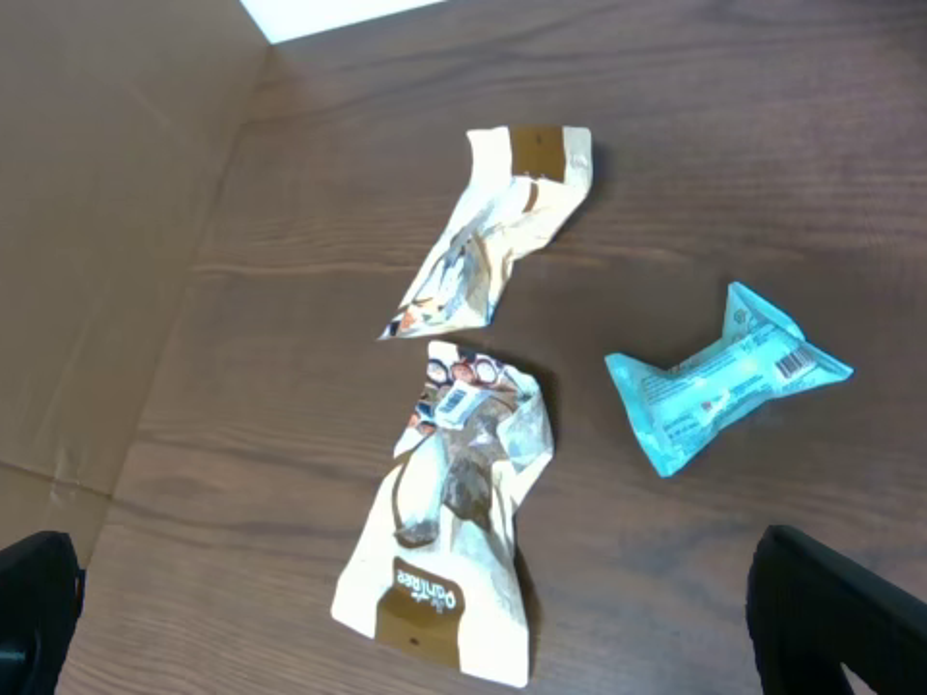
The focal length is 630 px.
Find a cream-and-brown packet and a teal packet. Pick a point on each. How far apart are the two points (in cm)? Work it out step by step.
Cream-and-brown packet: at (429, 589), depth: about 42.2 cm
Teal packet: at (763, 365), depth: about 37.6 cm
Gap in the image plane: about 25.0 cm
Depth gap = 42.2 - 37.6 = 4.6 cm
Total distance = sqrt(gap in the image plane^2 + depth gap^2) = sqrt(25.0^2 + 4.6^2) = 25.4 cm
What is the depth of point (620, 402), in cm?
44.3
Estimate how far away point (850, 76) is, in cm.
46.3
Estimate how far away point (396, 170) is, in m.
0.63
